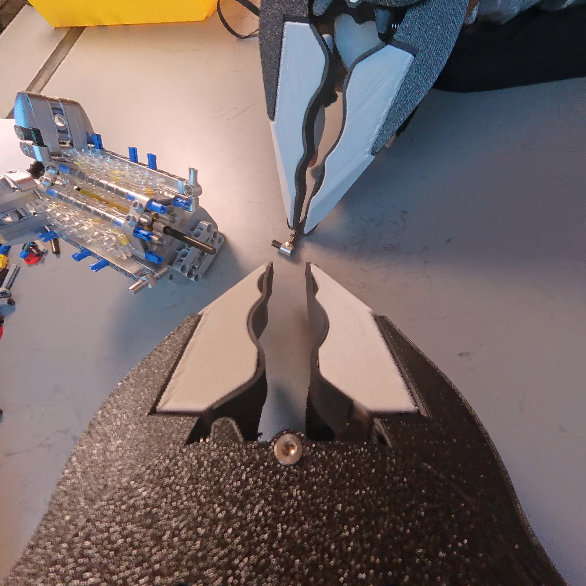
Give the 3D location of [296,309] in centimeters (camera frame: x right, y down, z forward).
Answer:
(0.2, 1.1, 16.5)

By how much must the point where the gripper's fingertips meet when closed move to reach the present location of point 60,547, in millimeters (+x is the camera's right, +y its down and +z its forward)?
(-40, 58, -111)

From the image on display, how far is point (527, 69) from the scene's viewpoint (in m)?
0.178

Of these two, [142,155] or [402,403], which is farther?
[142,155]

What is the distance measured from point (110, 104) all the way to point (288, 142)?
270 millimetres

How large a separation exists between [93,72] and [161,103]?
0.443 feet

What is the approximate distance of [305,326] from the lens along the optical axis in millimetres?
161

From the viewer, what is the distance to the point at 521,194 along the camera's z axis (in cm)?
16.1

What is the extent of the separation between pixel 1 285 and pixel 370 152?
0.315 metres

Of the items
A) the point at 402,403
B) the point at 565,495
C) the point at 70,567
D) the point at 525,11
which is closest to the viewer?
the point at 70,567

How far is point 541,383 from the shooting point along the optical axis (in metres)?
0.129

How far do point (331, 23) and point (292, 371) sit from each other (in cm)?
19.3

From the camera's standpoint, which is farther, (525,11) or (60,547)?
(525,11)

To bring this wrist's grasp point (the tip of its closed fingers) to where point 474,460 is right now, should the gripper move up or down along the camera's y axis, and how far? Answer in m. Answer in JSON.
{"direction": "down", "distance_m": 0.051}

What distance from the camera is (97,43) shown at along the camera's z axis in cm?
32.3

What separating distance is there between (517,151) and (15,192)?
0.319 metres

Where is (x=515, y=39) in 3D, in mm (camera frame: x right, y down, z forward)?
(160, -182, 177)

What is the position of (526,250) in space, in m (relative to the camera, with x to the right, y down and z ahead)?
(0.142, -0.026, 0.150)

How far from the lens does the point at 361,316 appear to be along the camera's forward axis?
0.095 metres

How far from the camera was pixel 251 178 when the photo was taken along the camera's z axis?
8.17 inches

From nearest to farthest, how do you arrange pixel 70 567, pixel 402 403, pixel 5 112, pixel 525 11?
pixel 70 567, pixel 402 403, pixel 525 11, pixel 5 112

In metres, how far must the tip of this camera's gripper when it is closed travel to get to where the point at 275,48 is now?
0.114

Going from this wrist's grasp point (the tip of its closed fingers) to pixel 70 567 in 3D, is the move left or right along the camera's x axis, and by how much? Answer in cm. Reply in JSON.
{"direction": "left", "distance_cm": 3.4}

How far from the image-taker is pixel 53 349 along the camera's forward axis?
0.188m

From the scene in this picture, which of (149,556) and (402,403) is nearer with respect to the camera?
(149,556)

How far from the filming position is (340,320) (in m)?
0.093

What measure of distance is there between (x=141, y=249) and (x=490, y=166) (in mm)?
234
